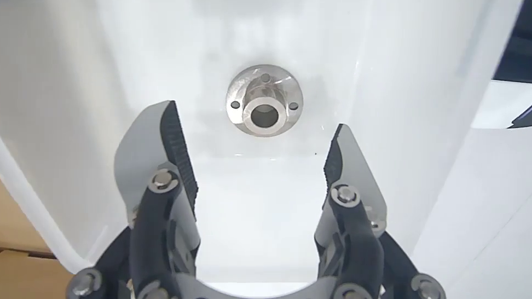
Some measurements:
**Question:** Grasp planning: width of the flange? Measure in cm.
**Answer:** 5.5 centimeters

